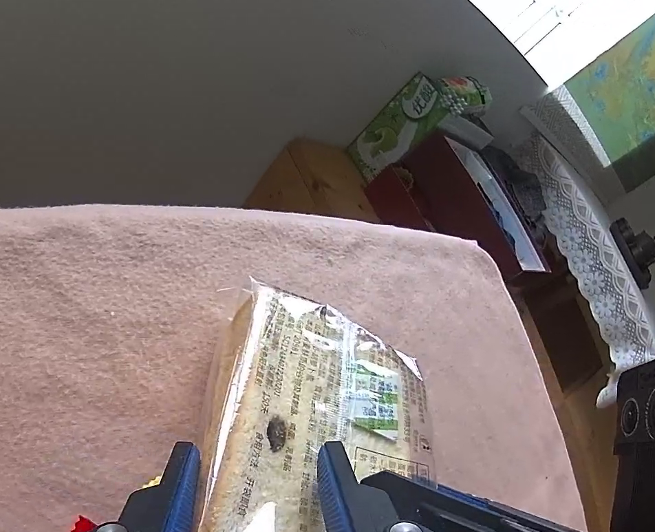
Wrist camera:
**Question:** How far back is pixel (267,174) relative to pixel (147,468), as seen by the camera? Round it.
**Answer:** around 72 cm

**Question:** What's the depth to pixel (48,327)? Round it.
**Answer:** around 13 cm

**Question:** Range to pixel (426,155)? Round it.
**Answer:** around 76 cm

**Question:** what depth is pixel (203,157) at
Round it.
**Answer:** around 74 cm

**Question:** the depth at pixel (572,177)? Round it.
**Answer:** around 105 cm

